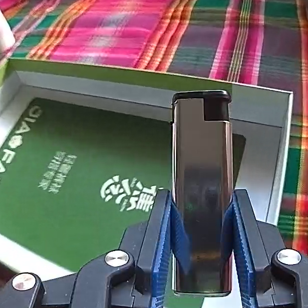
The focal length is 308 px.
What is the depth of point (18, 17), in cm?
35.9
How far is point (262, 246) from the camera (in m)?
0.08
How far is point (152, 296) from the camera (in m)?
0.07
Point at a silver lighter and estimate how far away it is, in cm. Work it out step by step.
Pixel: (201, 187)
Edges: (173, 193), (232, 192)
Size in the image = √((232 - 173)² + (193 - 192)²) = 59 px
True size ≈ 2.1 cm
Distance from the camera = focal length × true size / size in the image = 308 × 2.1 / 59 = 11.0 cm
